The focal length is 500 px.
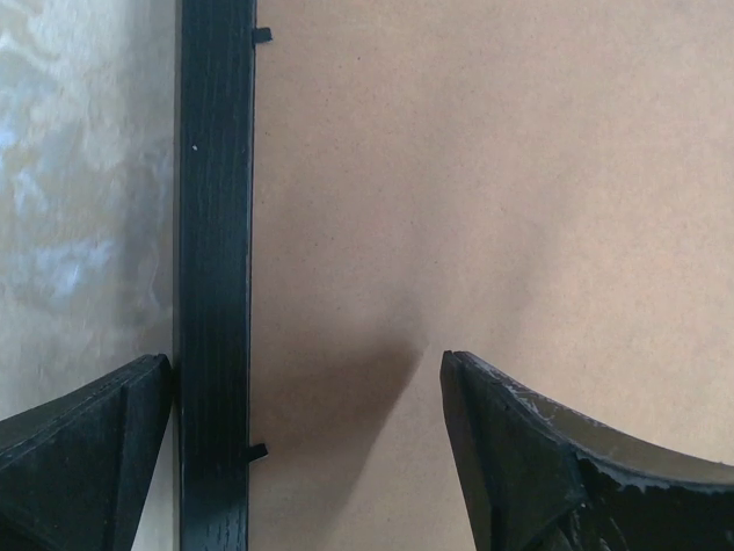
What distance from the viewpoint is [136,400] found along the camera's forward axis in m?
0.117

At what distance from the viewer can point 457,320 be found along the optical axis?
18.4 centimetres

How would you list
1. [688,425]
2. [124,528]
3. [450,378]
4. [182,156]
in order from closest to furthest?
[124,528]
[182,156]
[450,378]
[688,425]

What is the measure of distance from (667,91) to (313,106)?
155 mm

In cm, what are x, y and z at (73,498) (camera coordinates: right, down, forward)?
(-5.5, 4.2, 8.8)

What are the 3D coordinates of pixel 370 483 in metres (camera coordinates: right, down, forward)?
(0.001, 0.073, 0.175)

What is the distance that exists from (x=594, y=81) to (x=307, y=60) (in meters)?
0.116

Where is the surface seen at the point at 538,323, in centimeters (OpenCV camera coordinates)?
(6.6, 1.8, 19.7)

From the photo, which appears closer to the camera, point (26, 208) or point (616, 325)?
point (26, 208)

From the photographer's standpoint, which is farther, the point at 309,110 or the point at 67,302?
the point at 309,110

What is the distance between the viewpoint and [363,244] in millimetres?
168

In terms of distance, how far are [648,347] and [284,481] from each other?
0.533 feet

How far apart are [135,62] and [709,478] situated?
0.158 m

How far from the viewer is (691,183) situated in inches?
8.82

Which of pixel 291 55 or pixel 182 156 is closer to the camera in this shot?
pixel 182 156

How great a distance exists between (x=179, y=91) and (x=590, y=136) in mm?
155

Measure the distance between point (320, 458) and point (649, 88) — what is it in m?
0.197

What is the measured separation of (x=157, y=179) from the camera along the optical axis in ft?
0.473

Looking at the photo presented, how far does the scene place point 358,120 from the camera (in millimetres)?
165

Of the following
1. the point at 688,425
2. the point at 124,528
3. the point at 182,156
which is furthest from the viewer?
the point at 688,425

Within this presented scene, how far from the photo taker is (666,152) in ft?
0.713

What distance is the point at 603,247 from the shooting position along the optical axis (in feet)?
0.679

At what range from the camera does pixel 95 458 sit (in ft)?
0.318
